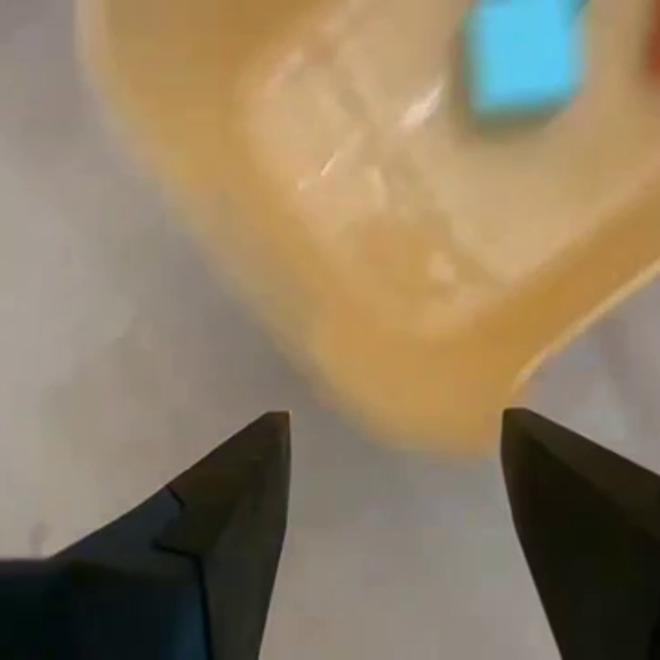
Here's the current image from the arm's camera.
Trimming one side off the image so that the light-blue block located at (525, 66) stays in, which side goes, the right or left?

left

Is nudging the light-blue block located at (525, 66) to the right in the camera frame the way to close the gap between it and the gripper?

no

